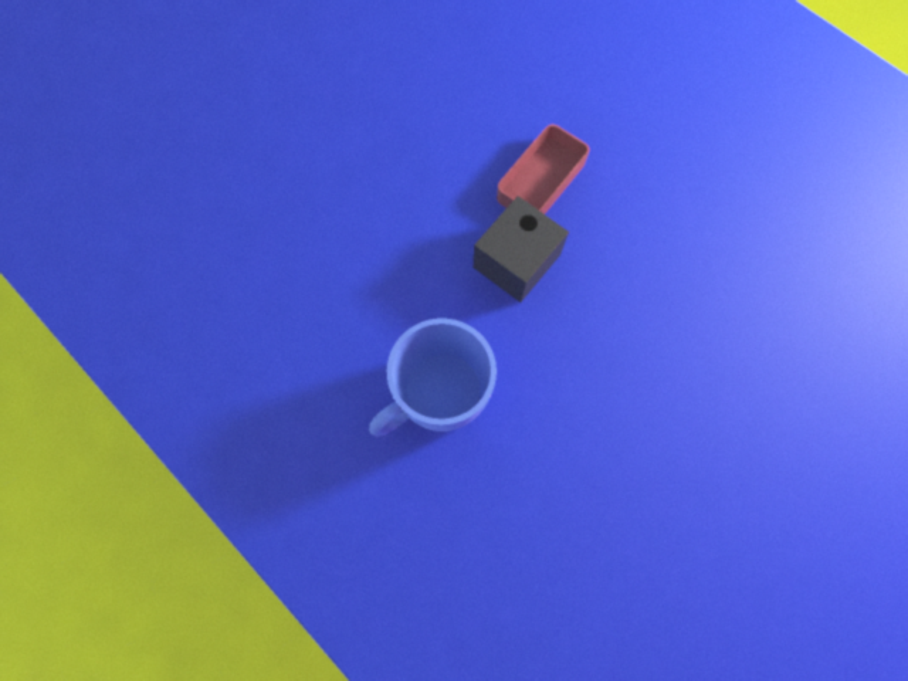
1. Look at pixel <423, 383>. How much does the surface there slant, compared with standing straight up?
Roughly 90°
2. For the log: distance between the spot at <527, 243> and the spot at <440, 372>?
Roughly 13 centimeters
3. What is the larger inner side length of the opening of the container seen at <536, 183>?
Roughly 9 centimeters
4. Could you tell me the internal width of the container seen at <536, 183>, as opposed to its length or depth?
Roughly 4 centimeters
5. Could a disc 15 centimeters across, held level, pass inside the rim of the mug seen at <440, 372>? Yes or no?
No
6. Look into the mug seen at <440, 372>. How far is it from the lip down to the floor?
Roughly 7 centimeters
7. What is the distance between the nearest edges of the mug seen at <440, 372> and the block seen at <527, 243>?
Roughly 6 centimeters
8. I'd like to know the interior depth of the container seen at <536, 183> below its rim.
Roughly 2 centimeters
